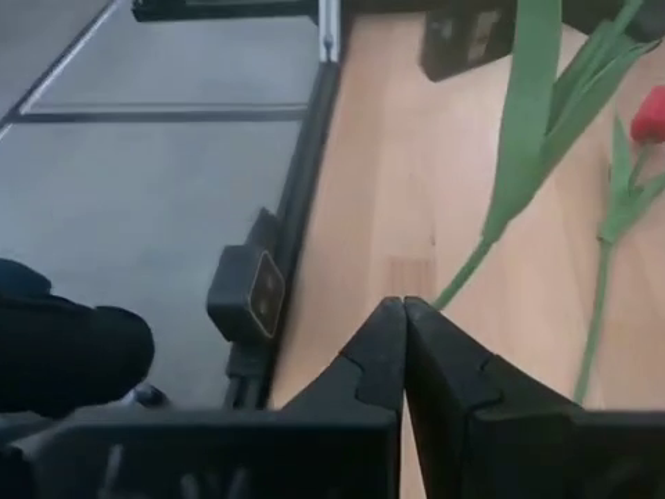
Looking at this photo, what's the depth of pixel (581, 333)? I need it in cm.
26.3 cm

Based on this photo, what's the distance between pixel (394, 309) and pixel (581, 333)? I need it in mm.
219 mm

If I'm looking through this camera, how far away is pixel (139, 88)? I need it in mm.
2004 mm

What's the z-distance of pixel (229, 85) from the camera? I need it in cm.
192.5 cm

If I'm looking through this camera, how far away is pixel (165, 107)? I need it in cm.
188.4 cm

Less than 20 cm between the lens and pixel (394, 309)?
yep

